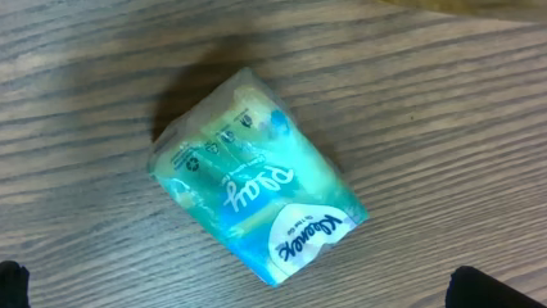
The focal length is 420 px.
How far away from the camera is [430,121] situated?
0.188 metres

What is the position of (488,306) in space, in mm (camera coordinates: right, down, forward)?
(41, 29, 83)

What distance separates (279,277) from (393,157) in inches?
2.96

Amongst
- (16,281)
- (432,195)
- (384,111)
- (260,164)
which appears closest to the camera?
(16,281)

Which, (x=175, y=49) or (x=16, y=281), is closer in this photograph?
(x=16, y=281)

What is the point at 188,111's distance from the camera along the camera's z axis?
162 millimetres

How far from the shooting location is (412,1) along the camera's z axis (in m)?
0.122

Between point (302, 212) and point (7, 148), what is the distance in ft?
0.375

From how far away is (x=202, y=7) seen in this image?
0.149 m

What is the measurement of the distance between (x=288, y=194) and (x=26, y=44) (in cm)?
10.7

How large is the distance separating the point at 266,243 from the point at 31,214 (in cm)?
9.6

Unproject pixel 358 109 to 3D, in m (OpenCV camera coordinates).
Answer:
(0.036, -0.019, 0.178)

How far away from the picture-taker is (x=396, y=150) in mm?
190

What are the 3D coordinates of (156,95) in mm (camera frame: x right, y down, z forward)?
(-45, -23, 157)

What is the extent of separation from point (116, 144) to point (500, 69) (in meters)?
0.167

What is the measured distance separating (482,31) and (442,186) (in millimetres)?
72

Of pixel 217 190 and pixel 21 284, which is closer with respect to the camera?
pixel 21 284

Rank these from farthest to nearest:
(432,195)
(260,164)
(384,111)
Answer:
(432,195)
(384,111)
(260,164)

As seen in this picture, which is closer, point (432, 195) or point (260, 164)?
point (260, 164)

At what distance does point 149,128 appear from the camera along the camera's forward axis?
162 mm

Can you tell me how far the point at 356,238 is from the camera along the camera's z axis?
0.204 meters

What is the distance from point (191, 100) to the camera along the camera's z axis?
0.528 ft

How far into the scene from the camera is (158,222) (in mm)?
178
